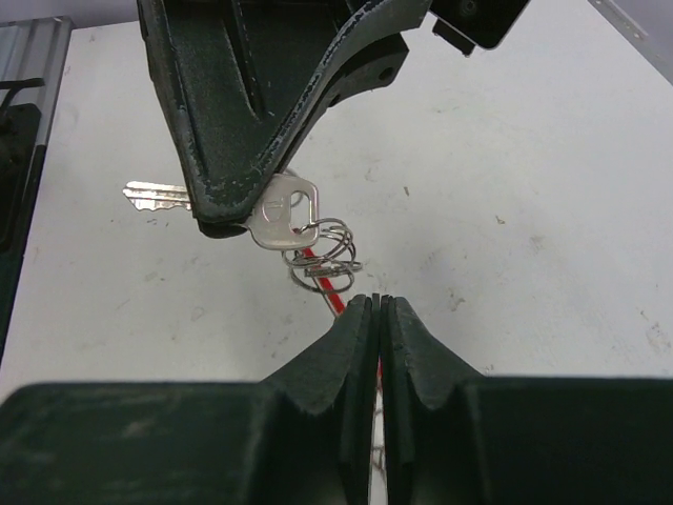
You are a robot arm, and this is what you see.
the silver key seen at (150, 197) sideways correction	left 64 mm
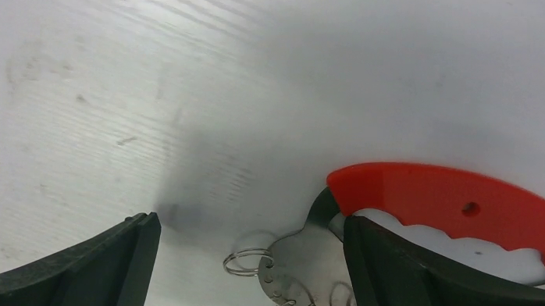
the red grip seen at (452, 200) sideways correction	right 85 mm
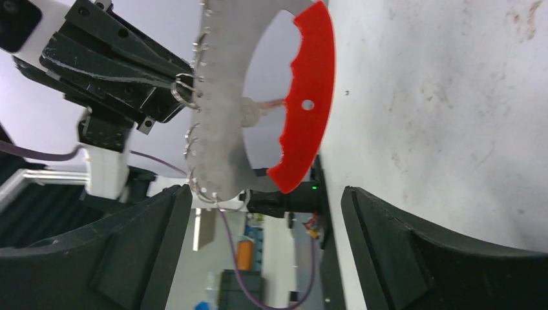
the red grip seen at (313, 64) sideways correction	right 26 mm
